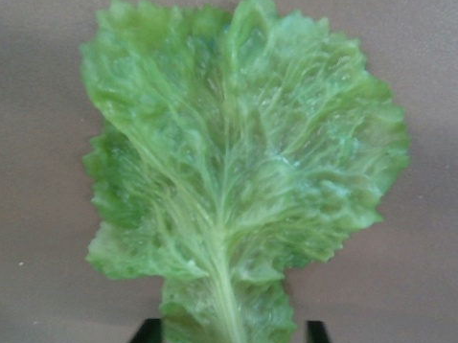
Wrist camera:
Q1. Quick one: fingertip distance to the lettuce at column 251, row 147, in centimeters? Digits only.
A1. 9

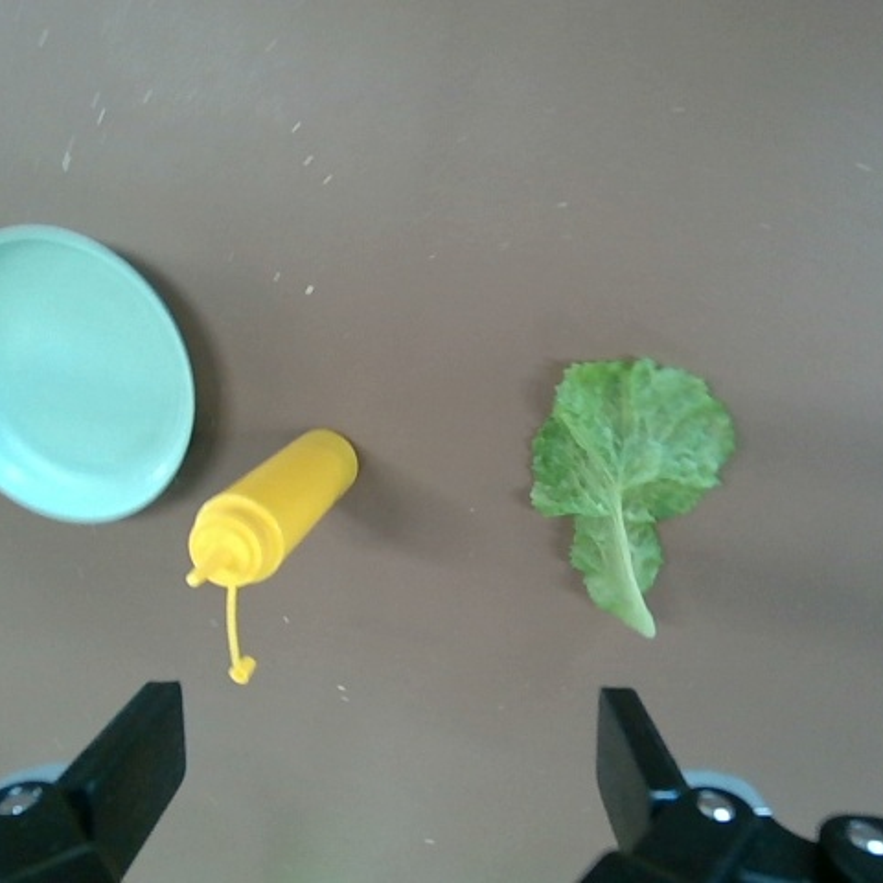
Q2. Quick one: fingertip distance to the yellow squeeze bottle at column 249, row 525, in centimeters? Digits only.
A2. 20

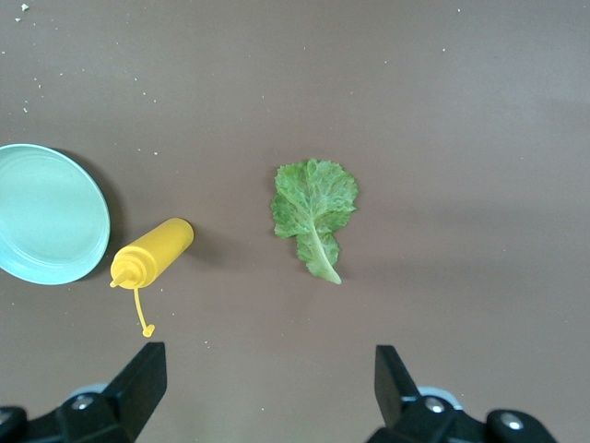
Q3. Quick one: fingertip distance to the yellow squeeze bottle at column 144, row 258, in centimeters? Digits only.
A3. 26

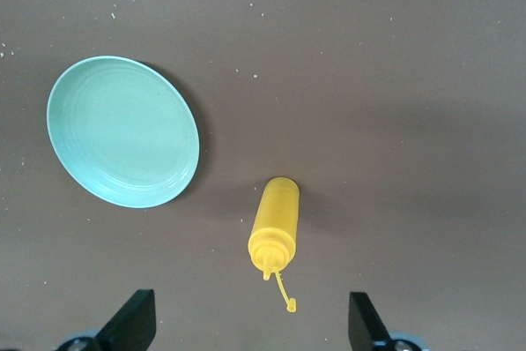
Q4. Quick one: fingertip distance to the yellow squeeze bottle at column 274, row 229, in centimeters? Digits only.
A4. 17

